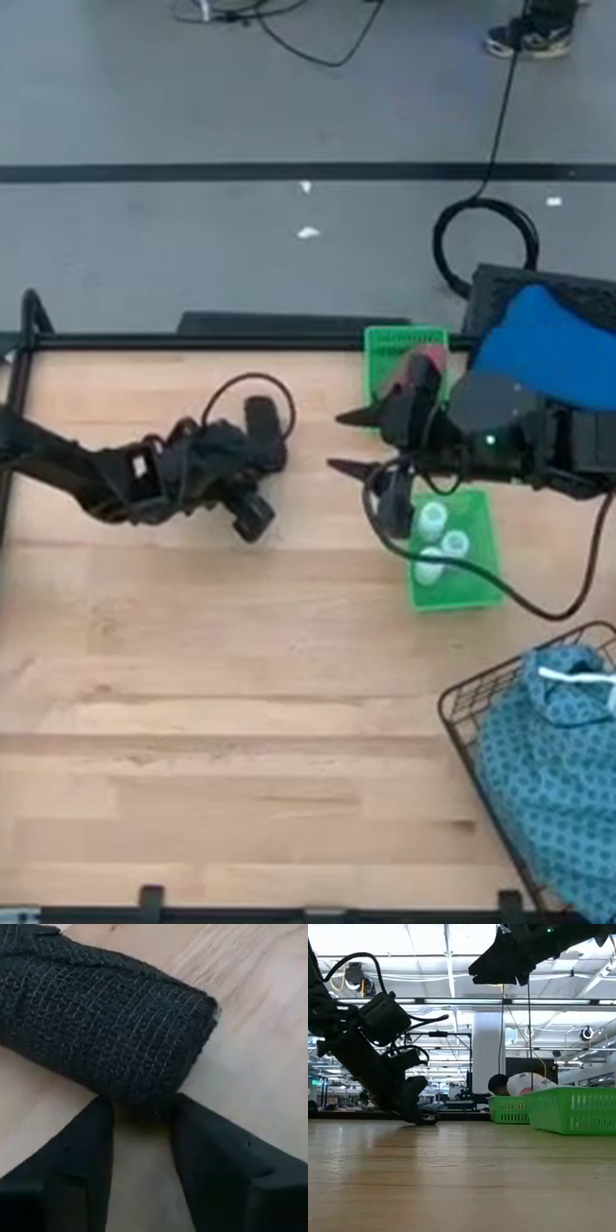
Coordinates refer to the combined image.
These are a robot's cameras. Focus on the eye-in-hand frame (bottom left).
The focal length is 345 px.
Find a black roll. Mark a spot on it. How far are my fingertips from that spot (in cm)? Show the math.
Where the fingertips would meet: pixel (140, 1105), depth ~ 11.0 cm
Black roll: pixel (48, 1000), depth ~ 9.3 cm
Forward = object depth - fingertip depth = 9.3 - 11.0 = -1.7 cm
Right of the fingertips ~ -2.7 cm
Down from the fingertips ~ -3.1 cm
Total distance = sqrt(forward**2 + right**2 + down**2) = sqrt((-1.7)**2 + (-2.7)**2 + (-3.1)**2) = 4.4 cm
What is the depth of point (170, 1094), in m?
0.09
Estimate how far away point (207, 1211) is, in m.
0.08
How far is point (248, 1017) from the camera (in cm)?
12.9
